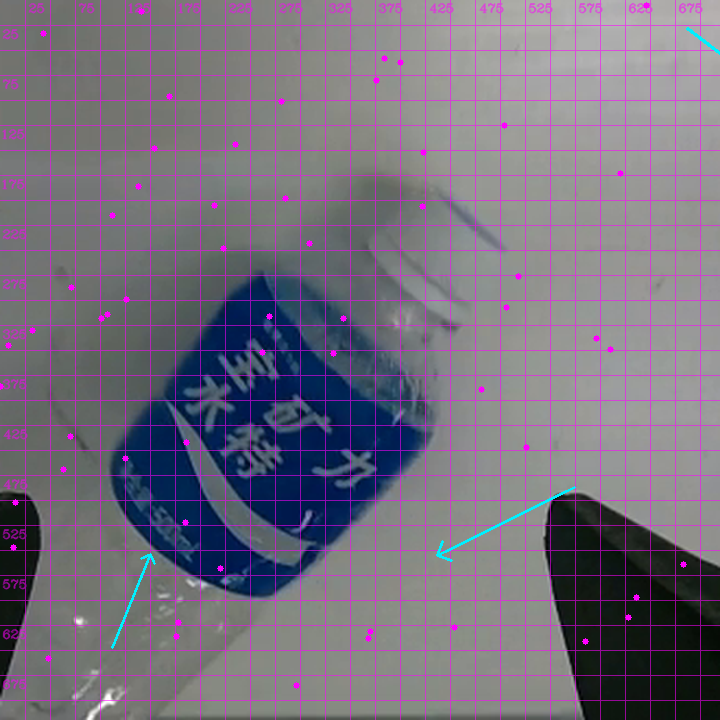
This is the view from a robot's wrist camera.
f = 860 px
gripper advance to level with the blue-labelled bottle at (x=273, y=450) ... 1.7 inches
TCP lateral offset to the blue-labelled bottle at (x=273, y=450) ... left by 0.2 inches
